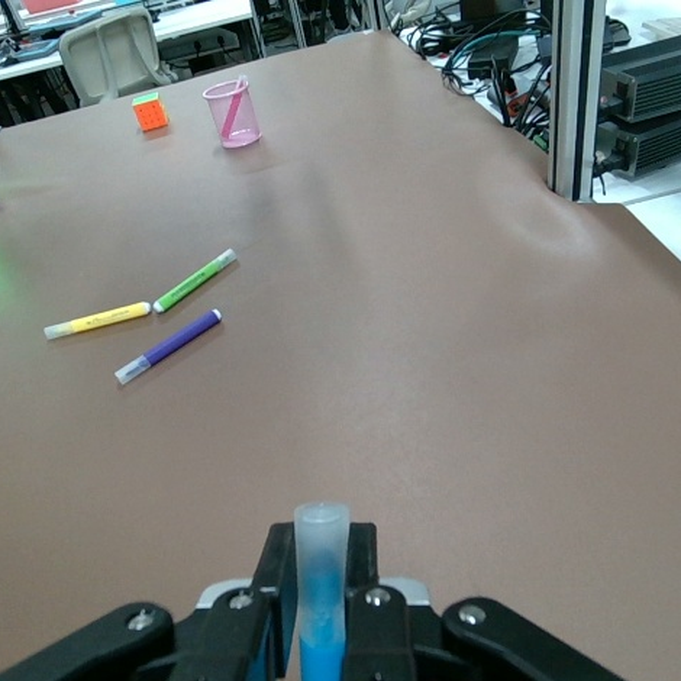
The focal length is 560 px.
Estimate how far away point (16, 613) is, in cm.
41.1
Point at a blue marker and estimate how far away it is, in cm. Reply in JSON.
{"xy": [320, 587], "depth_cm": 14.6}
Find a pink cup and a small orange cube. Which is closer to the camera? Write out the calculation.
Pink cup: pixel (232, 113), depth ≈ 105.4 cm
Small orange cube: pixel (151, 110), depth ≈ 127.7 cm
Depths: 105.4 < 127.7
Closer to the camera: pink cup
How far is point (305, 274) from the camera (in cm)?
69.4
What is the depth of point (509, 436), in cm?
45.4
